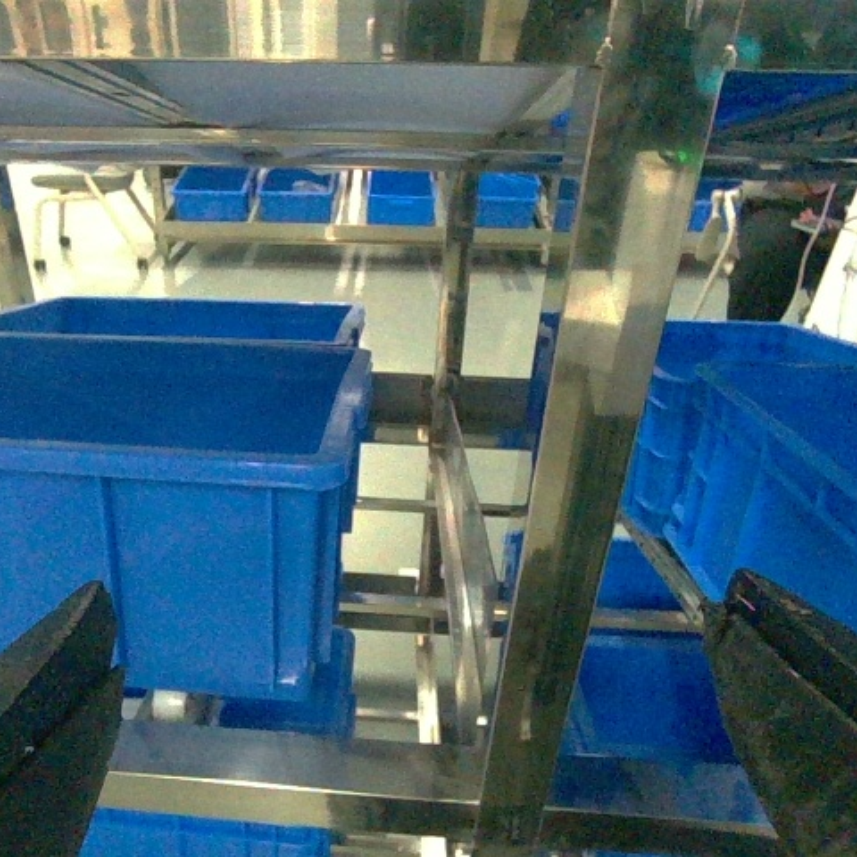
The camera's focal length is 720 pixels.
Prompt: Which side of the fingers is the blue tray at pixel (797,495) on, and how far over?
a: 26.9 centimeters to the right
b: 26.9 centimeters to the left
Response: a

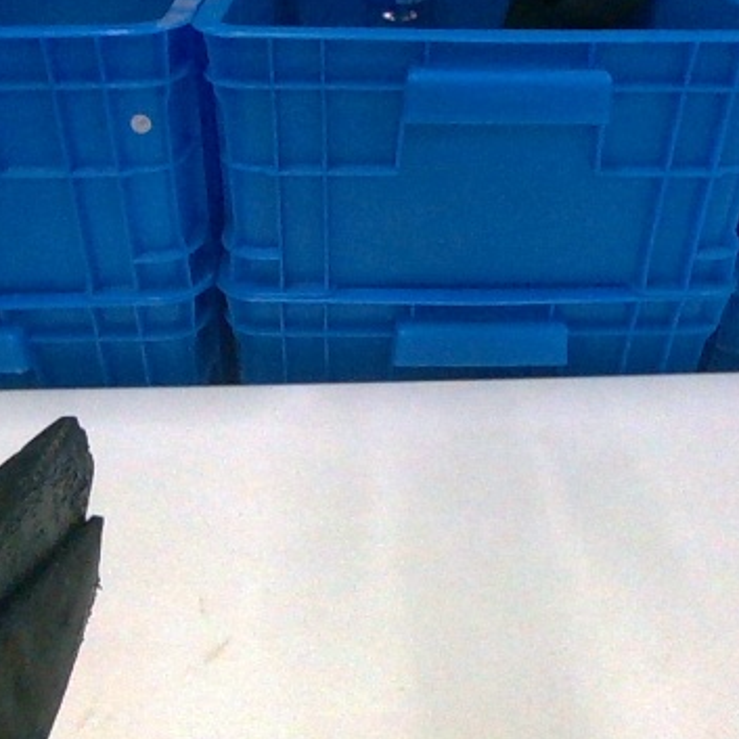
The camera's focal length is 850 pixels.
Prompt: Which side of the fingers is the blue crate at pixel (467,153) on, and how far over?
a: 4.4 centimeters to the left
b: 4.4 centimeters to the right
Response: b

